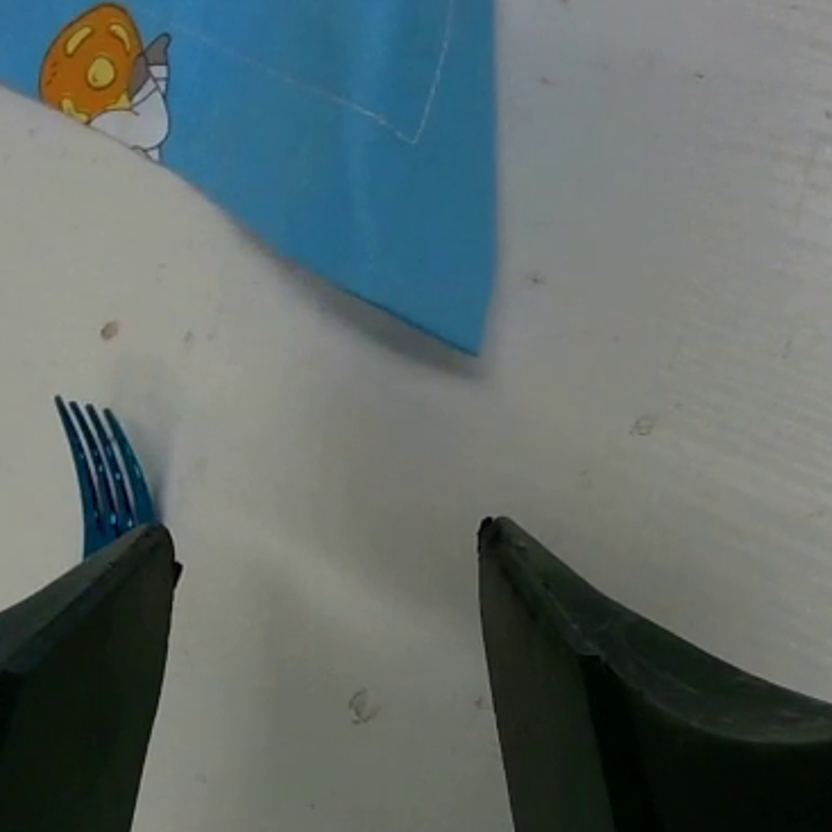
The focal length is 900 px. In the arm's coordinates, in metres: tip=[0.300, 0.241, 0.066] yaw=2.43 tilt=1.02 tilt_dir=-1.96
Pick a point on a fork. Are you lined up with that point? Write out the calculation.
Fork: at (116, 499)
Going straight down, the gripper lands at: (421, 529)
Offset right in the picture ≈ -0.077 m
Offset up in the picture ≈ 0.006 m
Picture right, in the arm's axes = (cos(yaw), sin(yaw)) = (cos(2.43), sin(2.43)) = (-0.757, 0.653)
Picture up, in the arm's axes = (-sin(yaw), cos(yaw)) = (-0.653, -0.757)
Move = offset right × picture right + offset up × picture up = -0.077 × (-0.757, 0.653) + 0.006 × (-0.653, -0.757) = (0.054, -0.055) m
New position = tip + move = (0.300, 0.241) + (0.054, -0.055) = (0.354, 0.186) m
Distance to move = √(0.054² + (-0.055)²) = 0.077 m
Lined up (within 0.02 m)? 0.077 ≥ 0.02, so no
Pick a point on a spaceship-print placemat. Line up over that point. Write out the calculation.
Spaceship-print placemat: at (277, 35)
Going straight down, the gripper lands at: (421, 529)
Offset right in the picture ≈ -0.028 m
Offset up in the picture ≈ 0.108 m
Picture right, in the arm's axes = (cos(yaw), sin(yaw)) = (cos(2.43), sin(2.43)) = (-0.757, 0.653)
Picture up, in the arm's axes = (-sin(yaw), cos(yaw)) = (-0.653, -0.757)
Move = offset right × picture right + offset up × picture up = -0.028 × (-0.757, 0.653) + 0.108 × (-0.653, -0.757) = (-0.049, -0.100) m
New position = tip + move = (0.300, 0.241) + (-0.049, -0.100) = (0.251, 0.141) m
Distance to move = √((-0.049)² + (-0.100)²) = 0.111 m
Lined up to begin with (within 0.02 m)? 0.111 ≥ 0.02, so no
